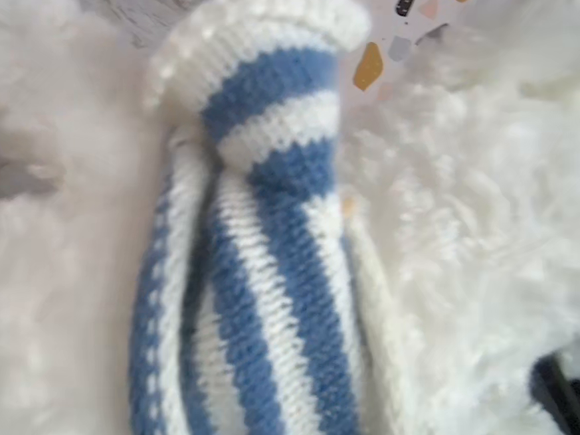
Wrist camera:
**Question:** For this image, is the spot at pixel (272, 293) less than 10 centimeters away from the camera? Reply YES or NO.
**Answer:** YES

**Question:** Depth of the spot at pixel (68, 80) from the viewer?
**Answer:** 9.0 centimeters

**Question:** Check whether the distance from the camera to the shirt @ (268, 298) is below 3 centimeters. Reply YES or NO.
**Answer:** NO

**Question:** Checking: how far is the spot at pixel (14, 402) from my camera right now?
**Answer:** 7.0 centimeters

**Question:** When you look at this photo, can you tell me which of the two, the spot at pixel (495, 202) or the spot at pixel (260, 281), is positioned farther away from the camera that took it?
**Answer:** the spot at pixel (495, 202)

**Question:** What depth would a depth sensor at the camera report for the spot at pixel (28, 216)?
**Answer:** 8.3 centimeters

